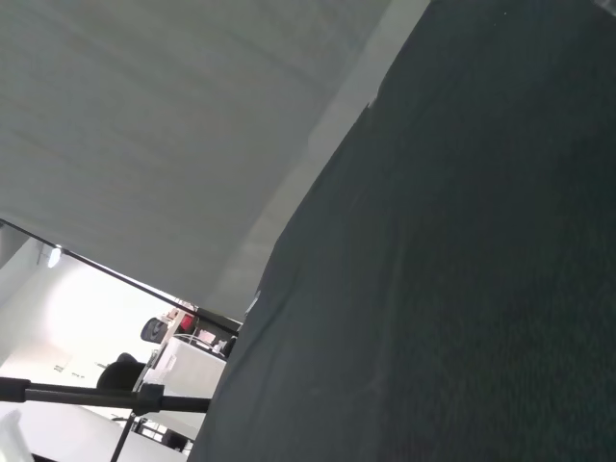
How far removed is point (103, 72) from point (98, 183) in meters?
0.310

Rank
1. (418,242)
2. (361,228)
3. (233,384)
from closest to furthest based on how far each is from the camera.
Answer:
1. (418,242)
2. (361,228)
3. (233,384)

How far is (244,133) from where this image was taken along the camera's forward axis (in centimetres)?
124.8

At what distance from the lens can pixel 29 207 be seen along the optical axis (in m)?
1.472

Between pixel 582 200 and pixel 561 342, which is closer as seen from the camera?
pixel 561 342

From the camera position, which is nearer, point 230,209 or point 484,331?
point 484,331

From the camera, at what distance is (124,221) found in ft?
4.850

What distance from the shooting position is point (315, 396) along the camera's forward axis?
0.360m

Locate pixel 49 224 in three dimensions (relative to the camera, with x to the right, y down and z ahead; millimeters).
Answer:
(-662, -18, 1505)

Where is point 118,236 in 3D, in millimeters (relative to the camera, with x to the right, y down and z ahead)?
(-492, 11, 1516)

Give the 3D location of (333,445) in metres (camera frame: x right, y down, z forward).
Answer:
(0.011, 0.106, 0.293)

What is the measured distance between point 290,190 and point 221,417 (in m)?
0.771

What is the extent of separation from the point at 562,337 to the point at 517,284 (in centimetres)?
3.9

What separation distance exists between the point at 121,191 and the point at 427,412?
1.293 m

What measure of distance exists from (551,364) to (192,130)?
116.2 cm

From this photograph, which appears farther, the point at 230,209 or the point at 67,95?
the point at 230,209

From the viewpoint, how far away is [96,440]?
2.726 m

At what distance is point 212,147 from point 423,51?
0.757 m

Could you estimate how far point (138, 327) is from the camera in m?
6.149

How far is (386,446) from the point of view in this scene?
0.239 metres

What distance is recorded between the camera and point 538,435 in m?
0.159

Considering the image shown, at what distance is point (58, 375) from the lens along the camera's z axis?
6.008 m

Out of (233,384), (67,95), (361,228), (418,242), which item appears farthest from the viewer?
(67,95)
